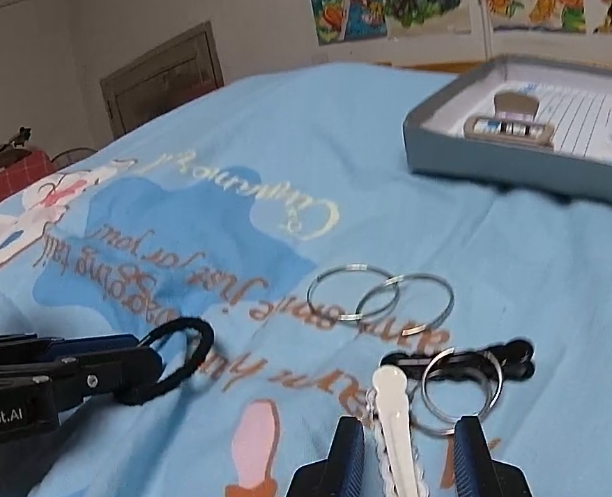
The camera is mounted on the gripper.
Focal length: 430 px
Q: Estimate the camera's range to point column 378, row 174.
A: That's 31.8 cm.
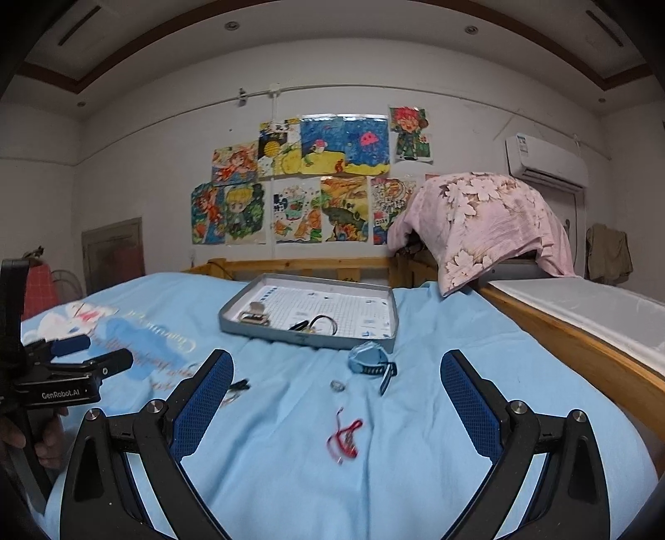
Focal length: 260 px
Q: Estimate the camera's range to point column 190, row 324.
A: That's 47.3 cm.
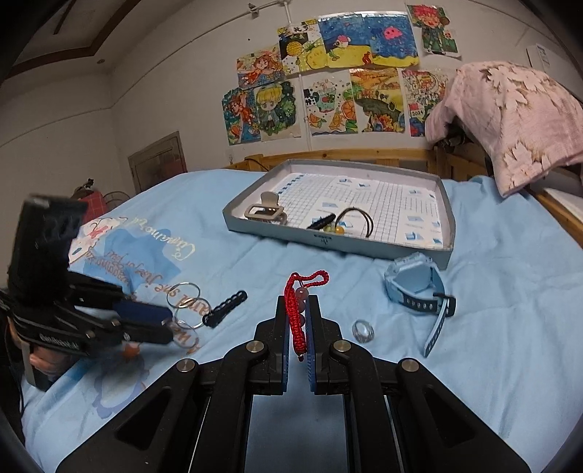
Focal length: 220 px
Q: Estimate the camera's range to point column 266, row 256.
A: That's 30.7 cm.
